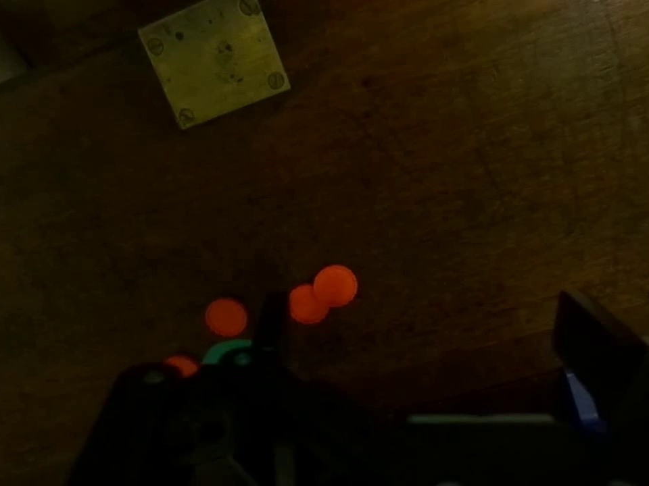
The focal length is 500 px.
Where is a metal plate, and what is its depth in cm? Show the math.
Position in the image: (215, 64)
Opposite edges: (158, 78), (271, 35)
Size in pixels = √((271 − 158)² + (78 − 35)²) = 121 px
Physical size ≈ 7.8 cm
Depth = focal length × physical size / size in pixels = 500 × 7.8 / 121 = 32.2 cm
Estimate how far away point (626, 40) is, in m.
0.294
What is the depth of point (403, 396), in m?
0.401
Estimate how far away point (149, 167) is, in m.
0.341
